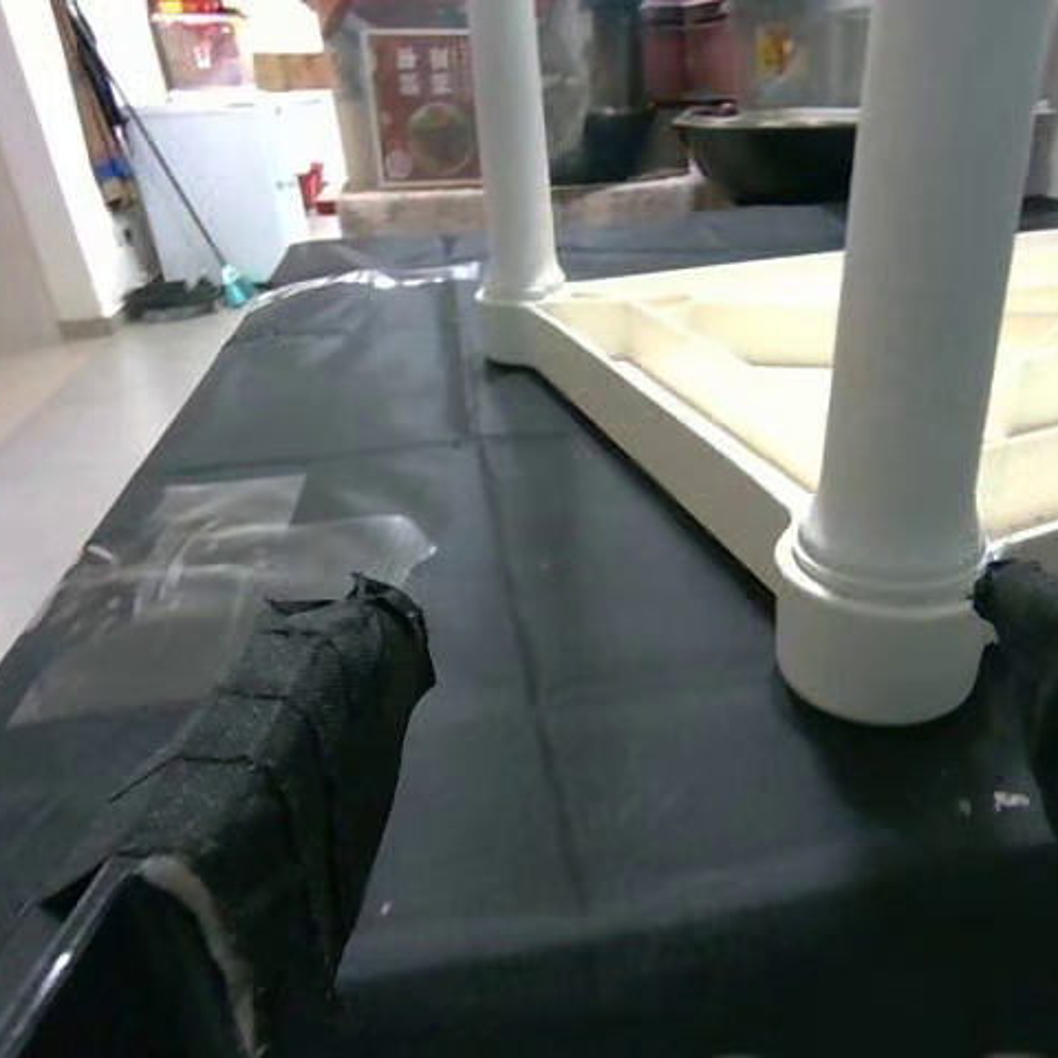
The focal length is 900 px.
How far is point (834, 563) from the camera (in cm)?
22.3
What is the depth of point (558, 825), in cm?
20.6
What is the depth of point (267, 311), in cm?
63.7
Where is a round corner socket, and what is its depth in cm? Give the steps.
Location: (889, 662)
Endpoints: (777, 608), (975, 682)
Size in the image = √((975 − 777)² + (682 − 608)²) = 211 px
Physical size ≈ 5.4 cm
Distance = focal length × physical size ÷ size in the image = 900 × 5.4 ÷ 211 = 23.0 cm
